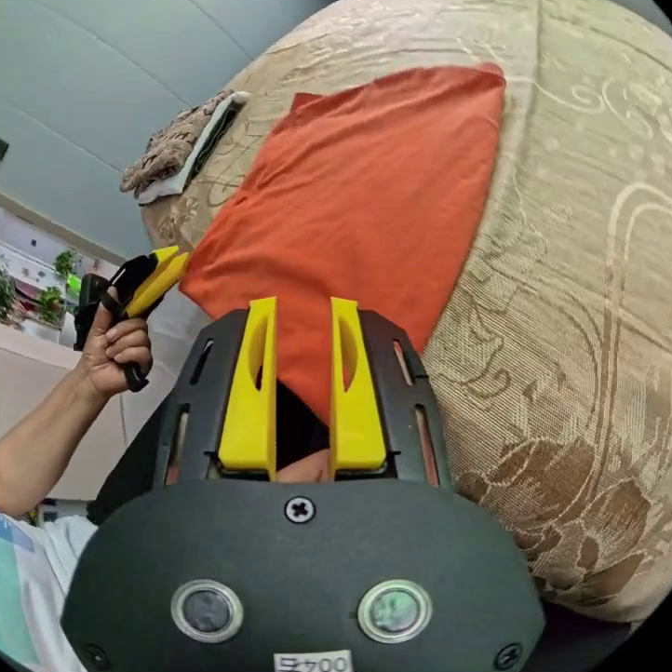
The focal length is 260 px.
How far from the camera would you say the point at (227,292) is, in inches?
roughly 13.1 inches
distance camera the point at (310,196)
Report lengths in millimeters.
roughly 325 millimeters
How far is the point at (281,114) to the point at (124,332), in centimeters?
roughly 64.1 centimeters
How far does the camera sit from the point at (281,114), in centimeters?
roughly 51.6 centimeters
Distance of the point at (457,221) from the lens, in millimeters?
roughly 234 millimeters
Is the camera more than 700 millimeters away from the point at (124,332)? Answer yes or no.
no
